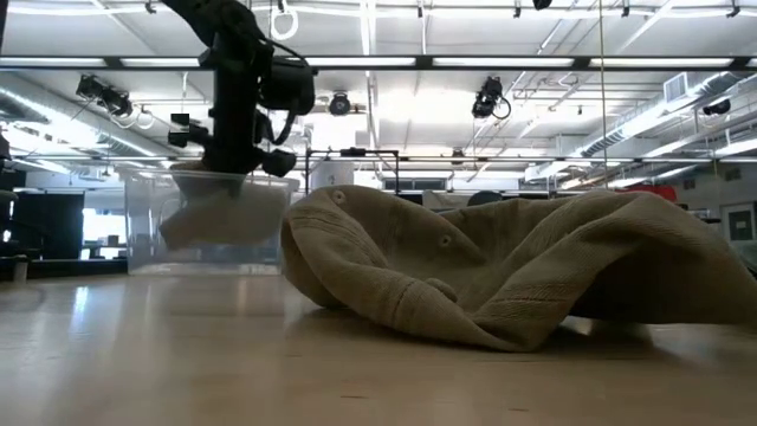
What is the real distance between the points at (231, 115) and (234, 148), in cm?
4.6
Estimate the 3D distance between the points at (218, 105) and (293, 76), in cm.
11.0
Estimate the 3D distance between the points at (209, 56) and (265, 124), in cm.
13.6
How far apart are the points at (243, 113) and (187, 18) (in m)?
0.138
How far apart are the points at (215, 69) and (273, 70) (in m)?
0.074
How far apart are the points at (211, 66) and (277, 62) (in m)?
0.095
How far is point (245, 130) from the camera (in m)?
0.542
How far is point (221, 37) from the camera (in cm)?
49.4
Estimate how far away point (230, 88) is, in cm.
50.2
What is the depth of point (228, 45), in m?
0.504
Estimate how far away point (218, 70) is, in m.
0.493
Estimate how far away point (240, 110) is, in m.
0.521
